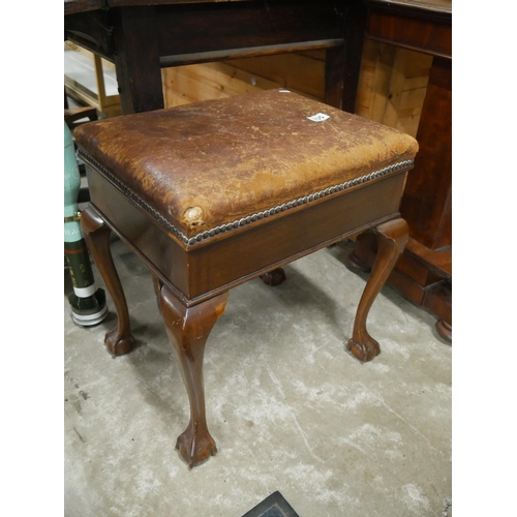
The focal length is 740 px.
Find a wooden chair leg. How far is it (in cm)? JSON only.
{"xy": [190, 366], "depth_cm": 118.7}
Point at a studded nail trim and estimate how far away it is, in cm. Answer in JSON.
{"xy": [236, 221], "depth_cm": 109.6}
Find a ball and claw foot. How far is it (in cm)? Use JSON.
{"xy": [195, 447], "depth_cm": 131.0}
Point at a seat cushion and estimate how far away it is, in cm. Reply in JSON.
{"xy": [239, 157], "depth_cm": 114.5}
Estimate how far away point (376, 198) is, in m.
1.316
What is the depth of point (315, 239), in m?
1.257
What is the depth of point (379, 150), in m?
1.250
